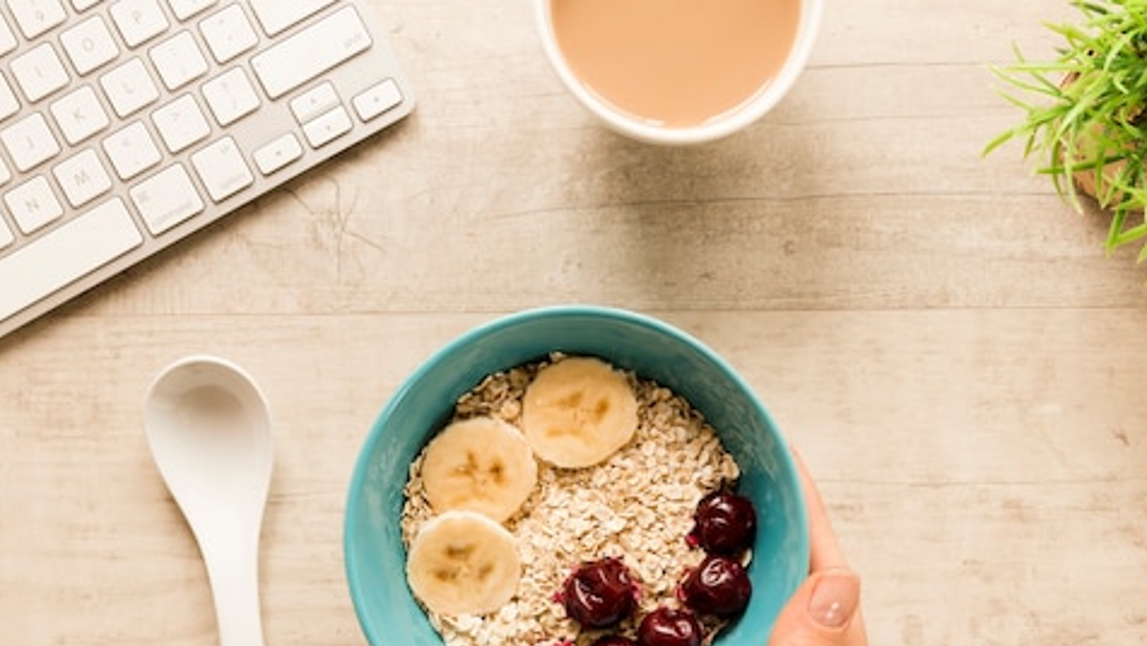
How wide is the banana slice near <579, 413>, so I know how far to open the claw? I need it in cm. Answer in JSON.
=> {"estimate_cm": 3.6}
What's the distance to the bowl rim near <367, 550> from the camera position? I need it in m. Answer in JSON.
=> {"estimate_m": 0.571}
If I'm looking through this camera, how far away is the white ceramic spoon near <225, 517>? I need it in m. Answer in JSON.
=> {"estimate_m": 0.626}
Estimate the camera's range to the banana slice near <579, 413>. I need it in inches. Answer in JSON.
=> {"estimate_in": 23.5}
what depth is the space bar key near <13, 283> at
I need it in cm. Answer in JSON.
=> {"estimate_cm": 61.9}
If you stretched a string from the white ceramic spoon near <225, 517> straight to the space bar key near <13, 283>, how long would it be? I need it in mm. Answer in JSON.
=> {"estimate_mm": 107}
